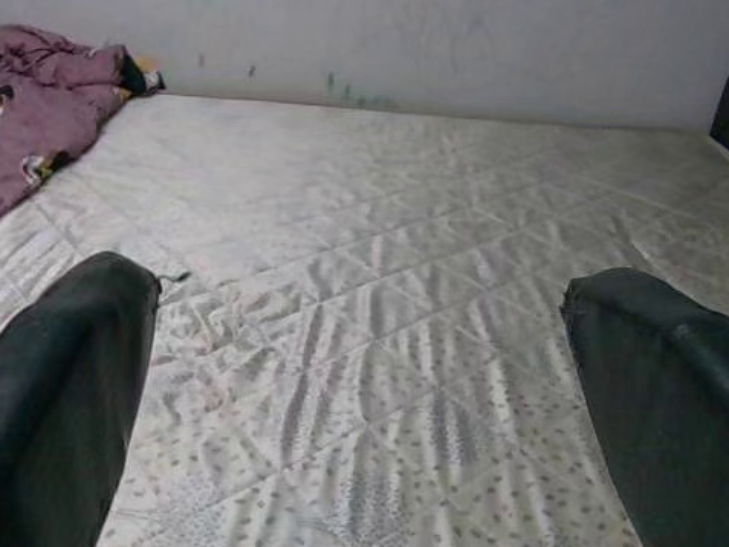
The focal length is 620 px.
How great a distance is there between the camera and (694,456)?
7.5 cm

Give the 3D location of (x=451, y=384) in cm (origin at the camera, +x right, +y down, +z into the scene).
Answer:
(8.7, 11.3, 64.7)

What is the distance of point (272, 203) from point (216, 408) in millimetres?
444

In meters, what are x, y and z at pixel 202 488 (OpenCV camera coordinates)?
(-0.135, 0.178, 0.509)

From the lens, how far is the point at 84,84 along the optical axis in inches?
50.40

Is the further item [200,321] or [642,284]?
[200,321]

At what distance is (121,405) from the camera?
0.084 meters

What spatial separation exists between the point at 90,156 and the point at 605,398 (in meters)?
1.137

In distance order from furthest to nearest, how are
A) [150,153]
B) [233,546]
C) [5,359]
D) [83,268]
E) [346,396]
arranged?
[150,153]
[346,396]
[233,546]
[83,268]
[5,359]

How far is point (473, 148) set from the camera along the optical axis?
123.1 centimetres

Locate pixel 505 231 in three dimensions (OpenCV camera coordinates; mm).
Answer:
(207, -63, 944)

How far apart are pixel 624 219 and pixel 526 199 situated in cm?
15.1

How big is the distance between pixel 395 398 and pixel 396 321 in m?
0.126

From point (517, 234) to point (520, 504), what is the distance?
0.488 metres

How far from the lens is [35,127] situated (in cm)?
109.0

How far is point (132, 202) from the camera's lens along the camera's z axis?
93.7 cm

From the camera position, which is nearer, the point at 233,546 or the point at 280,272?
the point at 233,546

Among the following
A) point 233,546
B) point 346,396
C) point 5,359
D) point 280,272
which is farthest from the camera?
point 280,272

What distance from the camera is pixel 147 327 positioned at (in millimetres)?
95

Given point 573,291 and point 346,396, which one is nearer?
point 573,291

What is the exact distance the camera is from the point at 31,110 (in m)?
1.151

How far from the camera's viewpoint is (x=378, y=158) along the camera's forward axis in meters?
1.152

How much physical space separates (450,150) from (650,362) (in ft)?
3.828
